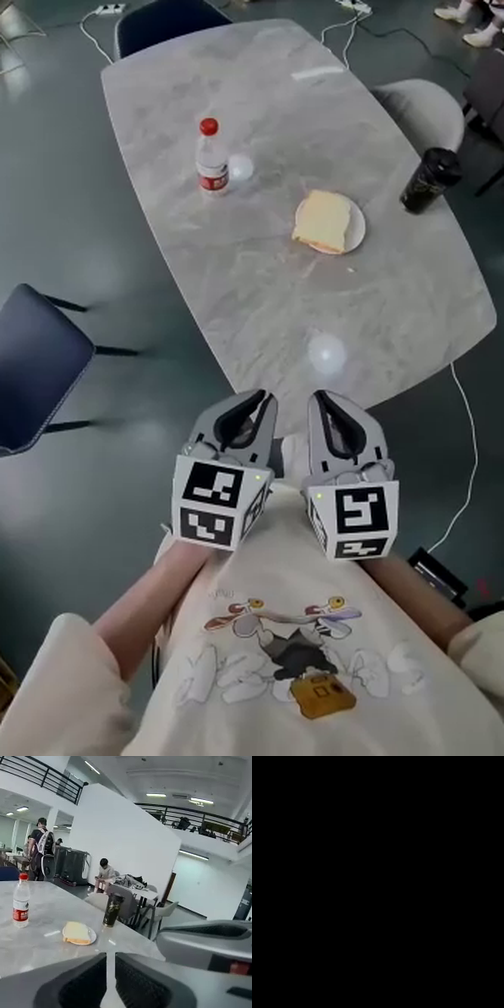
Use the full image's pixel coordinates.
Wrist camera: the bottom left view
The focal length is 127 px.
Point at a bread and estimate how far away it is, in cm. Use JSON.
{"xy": [76, 933], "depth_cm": 52.6}
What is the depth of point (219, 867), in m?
4.096
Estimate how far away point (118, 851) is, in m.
3.402
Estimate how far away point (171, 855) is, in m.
2.759
